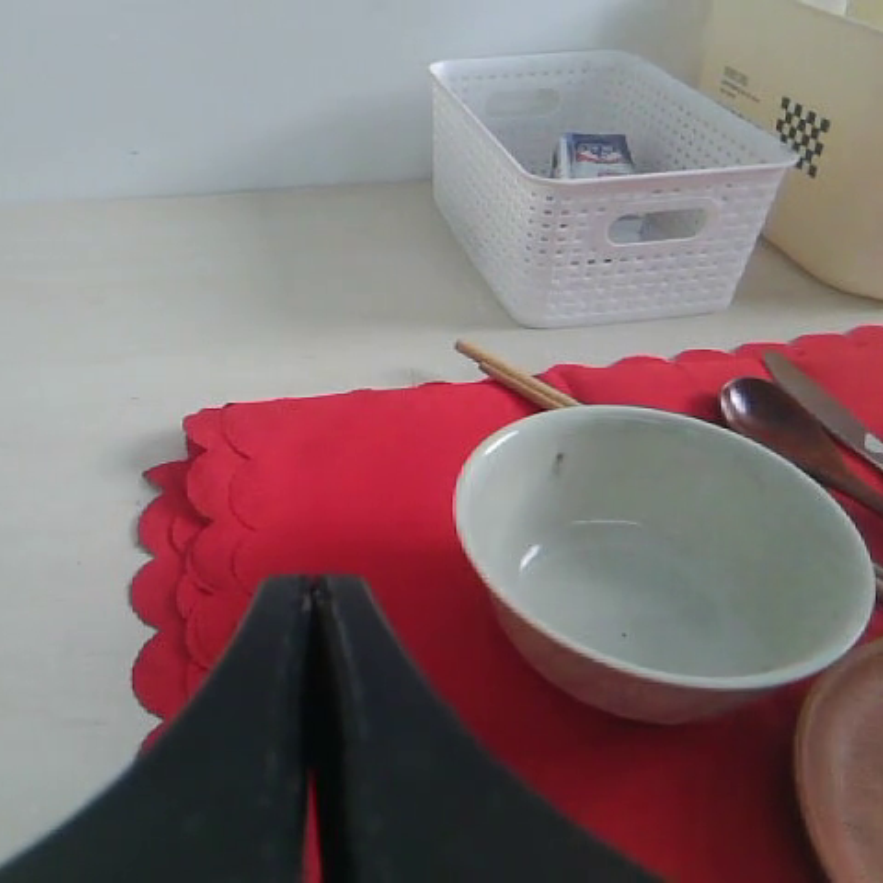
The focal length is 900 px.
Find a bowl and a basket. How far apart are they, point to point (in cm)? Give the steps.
Bowl: at (670, 569), depth: about 34.8 cm
Basket: at (539, 238), depth: about 46.7 cm
Offset in the image plane: about 14.9 cm
Depth offset = 46.7 - 34.8 = 11.9 cm
Distance = sqrt(offset in the image plane^2 + depth offset^2) = sqrt(14.9^2 + 11.9^2) = 19.1 cm
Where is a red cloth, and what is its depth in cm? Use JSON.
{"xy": [335, 482], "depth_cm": 39.0}
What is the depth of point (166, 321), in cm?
51.9
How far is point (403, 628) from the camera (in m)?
0.33
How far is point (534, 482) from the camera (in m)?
0.35
